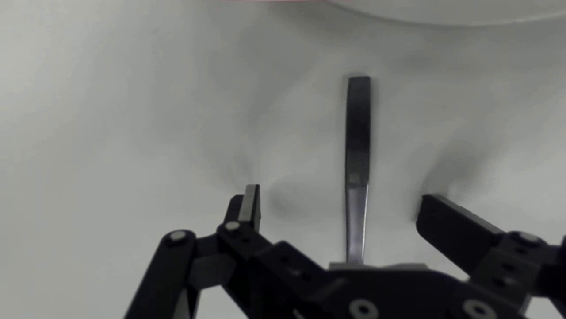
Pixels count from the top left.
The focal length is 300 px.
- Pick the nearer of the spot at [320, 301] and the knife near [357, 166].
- The spot at [320, 301].
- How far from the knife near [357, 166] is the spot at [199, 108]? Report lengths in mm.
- About 85 millimetres.
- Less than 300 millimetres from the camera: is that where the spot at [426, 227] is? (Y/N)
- Y.
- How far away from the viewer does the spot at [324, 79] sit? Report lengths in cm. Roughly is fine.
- About 14 centimetres.
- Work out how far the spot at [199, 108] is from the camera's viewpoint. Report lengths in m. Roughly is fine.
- About 0.15 metres.
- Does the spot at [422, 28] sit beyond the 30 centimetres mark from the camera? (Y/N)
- N.
